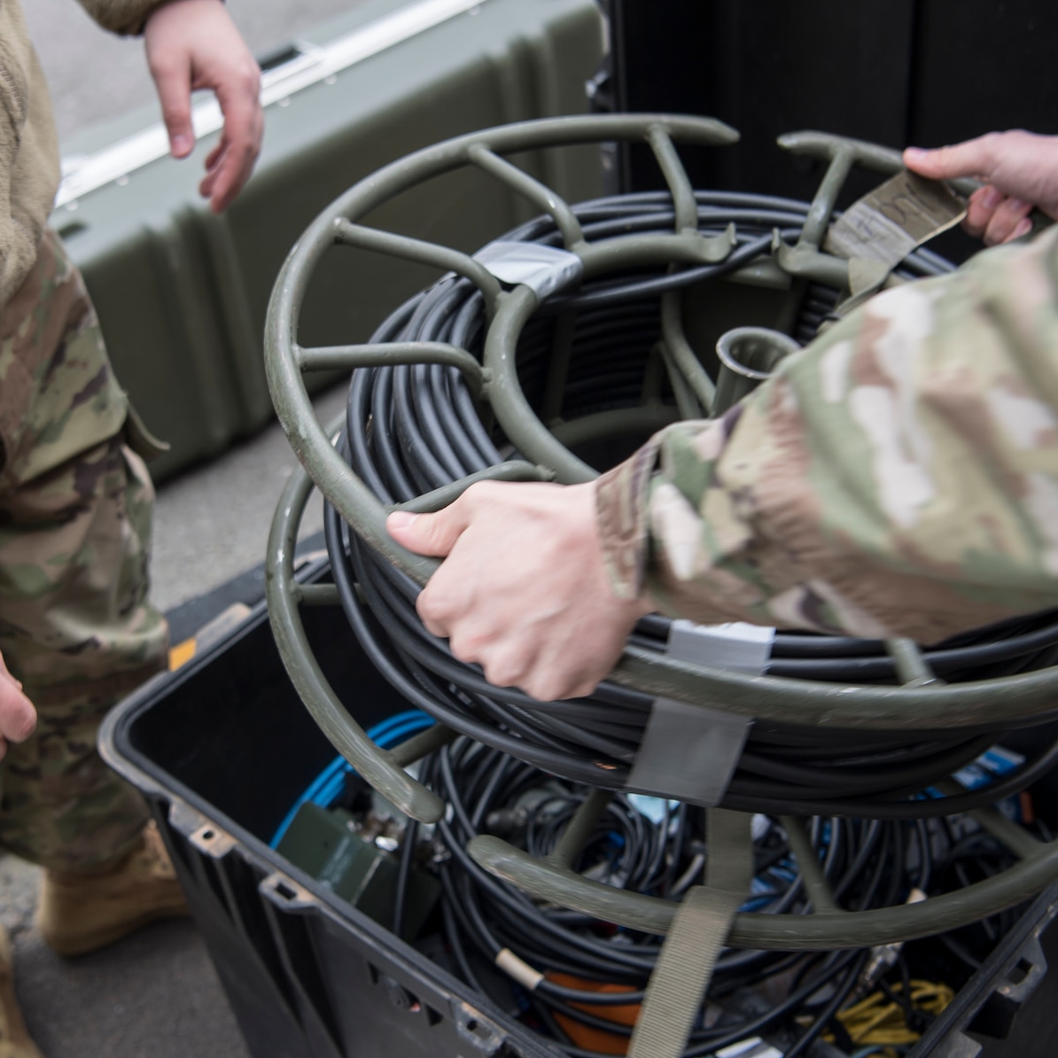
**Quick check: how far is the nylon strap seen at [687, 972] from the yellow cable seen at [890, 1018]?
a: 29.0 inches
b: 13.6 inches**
b

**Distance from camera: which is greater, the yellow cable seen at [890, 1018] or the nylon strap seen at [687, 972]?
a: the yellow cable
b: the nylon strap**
a

